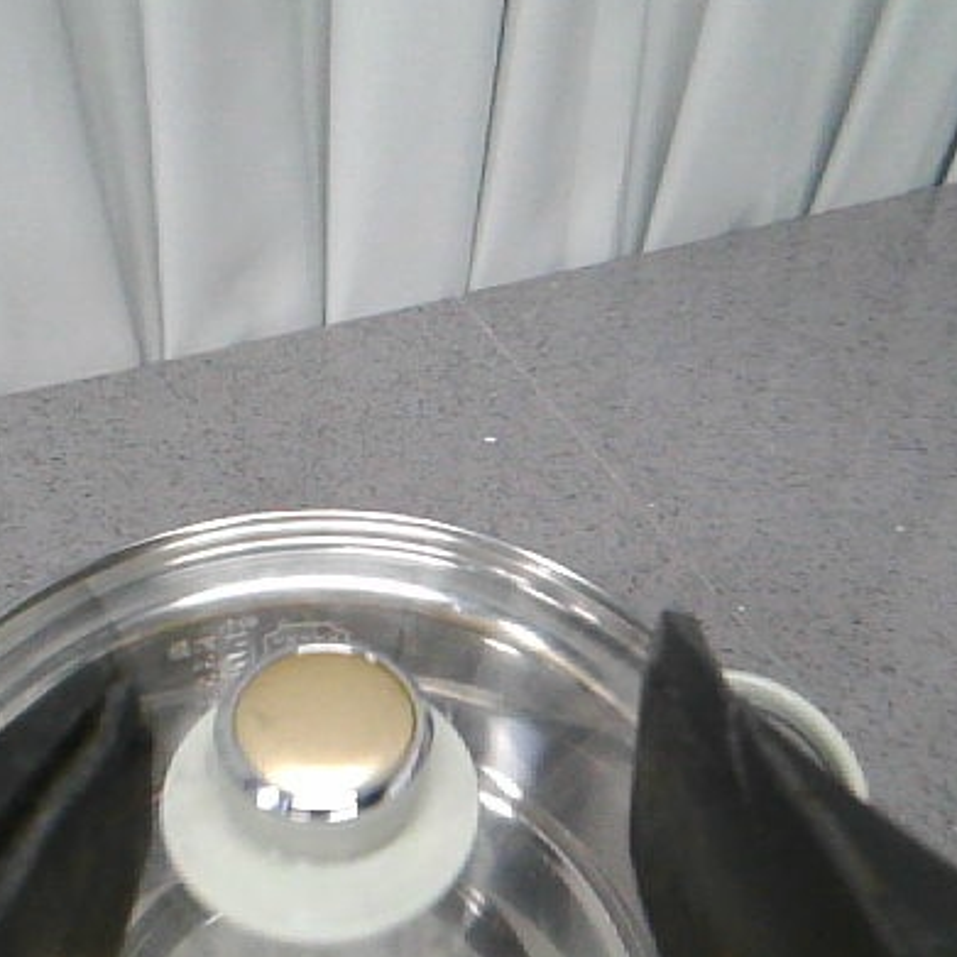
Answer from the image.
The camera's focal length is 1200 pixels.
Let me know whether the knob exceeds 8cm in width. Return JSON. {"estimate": false}
